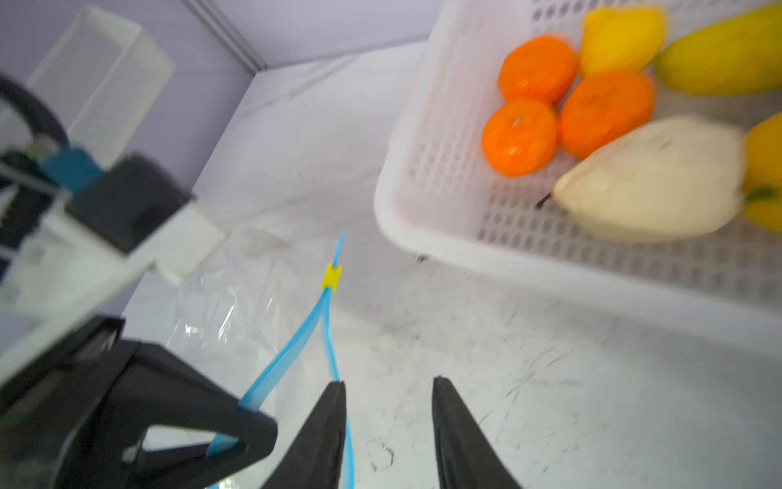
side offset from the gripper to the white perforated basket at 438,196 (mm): 44 to the right
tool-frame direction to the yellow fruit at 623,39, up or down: up
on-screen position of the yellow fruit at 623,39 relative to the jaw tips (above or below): above
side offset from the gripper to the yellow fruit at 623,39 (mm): 175 to the right
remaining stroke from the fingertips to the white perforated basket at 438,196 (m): 0.146
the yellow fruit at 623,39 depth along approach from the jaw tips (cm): 17.5
